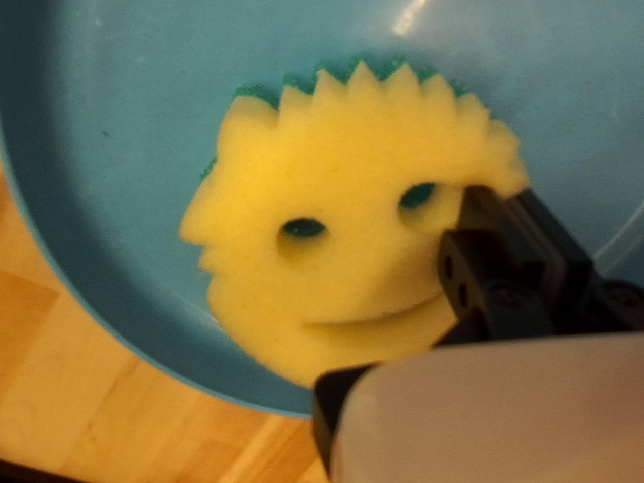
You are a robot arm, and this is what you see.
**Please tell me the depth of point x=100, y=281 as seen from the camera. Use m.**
0.175 m

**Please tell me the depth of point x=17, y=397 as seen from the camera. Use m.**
0.211 m

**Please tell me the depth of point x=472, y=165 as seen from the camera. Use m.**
0.149 m

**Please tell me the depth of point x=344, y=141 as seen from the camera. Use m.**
0.142 m

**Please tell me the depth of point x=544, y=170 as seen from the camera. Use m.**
0.205 m

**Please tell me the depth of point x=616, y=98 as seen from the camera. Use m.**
0.197 m

